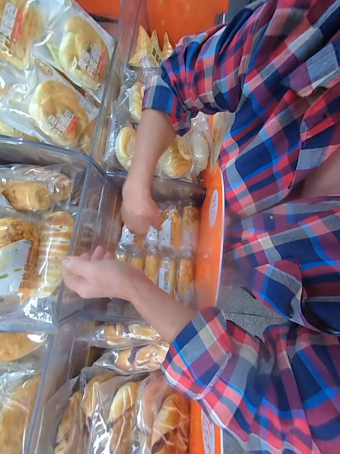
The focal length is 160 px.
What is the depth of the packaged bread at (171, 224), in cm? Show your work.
Endpoints: (171, 203), (168, 253)
Actual span ≈ 14.2 cm
Span in pixels = √((171 - 168)² + (253 - 203)²) = 50 px
Depth = focal length × actual span / span in pixels = 160 × 14.2 / 50 = 45.4 cm
